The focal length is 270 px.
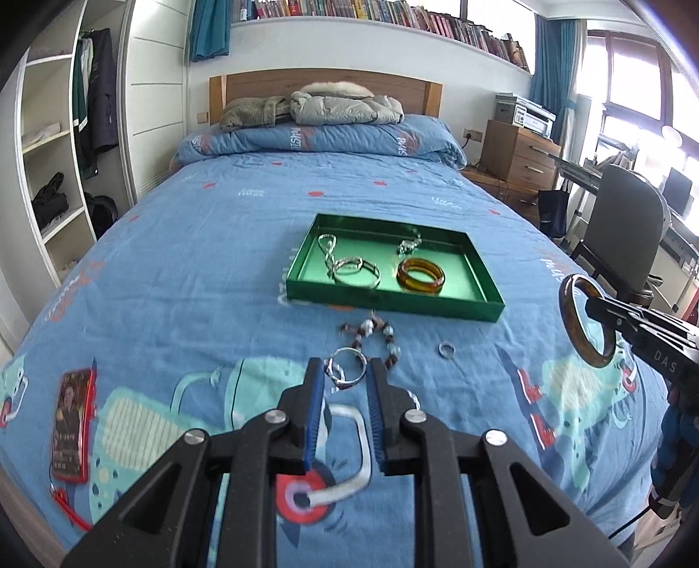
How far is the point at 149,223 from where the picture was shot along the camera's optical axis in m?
0.54

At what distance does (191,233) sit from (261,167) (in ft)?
1.78

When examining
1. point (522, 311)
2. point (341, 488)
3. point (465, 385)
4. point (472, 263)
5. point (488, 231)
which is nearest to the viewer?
point (341, 488)

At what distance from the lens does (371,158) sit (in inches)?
44.46

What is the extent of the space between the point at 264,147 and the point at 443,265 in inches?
44.50

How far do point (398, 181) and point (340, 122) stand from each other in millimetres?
579

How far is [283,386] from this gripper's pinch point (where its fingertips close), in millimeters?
153

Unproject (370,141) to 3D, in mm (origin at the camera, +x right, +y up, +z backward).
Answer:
(124, 767, -1190)

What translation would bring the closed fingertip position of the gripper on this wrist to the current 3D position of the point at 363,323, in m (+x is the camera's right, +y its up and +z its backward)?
(0.021, 0.000, -0.186)

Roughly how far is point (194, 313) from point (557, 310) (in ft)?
1.93

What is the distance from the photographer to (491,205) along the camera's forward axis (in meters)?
0.81

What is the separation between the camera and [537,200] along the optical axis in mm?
1567

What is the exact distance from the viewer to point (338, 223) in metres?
0.50

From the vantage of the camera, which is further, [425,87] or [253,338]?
[425,87]

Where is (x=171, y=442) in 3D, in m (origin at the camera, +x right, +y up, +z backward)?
(-0.173, -0.148, -0.195)

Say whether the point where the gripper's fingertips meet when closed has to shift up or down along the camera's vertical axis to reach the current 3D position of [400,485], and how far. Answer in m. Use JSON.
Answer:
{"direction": "down", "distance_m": 0.135}

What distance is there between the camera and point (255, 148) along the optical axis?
44.98 inches

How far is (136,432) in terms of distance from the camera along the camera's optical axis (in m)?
0.19

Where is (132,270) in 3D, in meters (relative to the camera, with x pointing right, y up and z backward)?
(-0.404, 0.046, -0.387)

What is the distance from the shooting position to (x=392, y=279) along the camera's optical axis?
0.40 m

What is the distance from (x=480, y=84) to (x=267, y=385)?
7.411 ft

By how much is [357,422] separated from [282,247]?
32.1 cm

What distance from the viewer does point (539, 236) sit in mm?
660

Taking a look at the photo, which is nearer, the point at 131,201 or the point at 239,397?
the point at 239,397

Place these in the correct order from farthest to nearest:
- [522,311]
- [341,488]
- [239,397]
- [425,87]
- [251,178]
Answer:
[425,87] → [251,178] → [522,311] → [239,397] → [341,488]

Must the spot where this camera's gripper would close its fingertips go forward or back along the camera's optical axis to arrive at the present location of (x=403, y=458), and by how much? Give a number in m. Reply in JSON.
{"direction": "back", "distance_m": 0.067}

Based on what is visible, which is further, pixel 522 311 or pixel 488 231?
pixel 488 231
